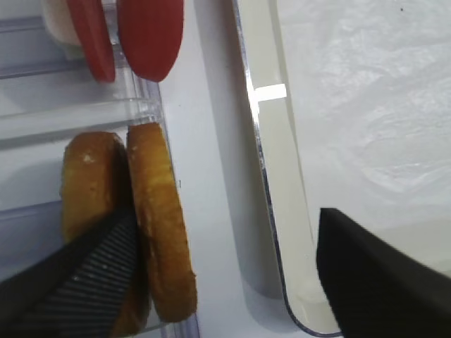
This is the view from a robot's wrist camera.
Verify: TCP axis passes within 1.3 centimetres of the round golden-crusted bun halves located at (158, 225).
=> no
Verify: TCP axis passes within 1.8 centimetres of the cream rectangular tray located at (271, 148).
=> no
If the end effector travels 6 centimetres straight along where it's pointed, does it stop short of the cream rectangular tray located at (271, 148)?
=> yes
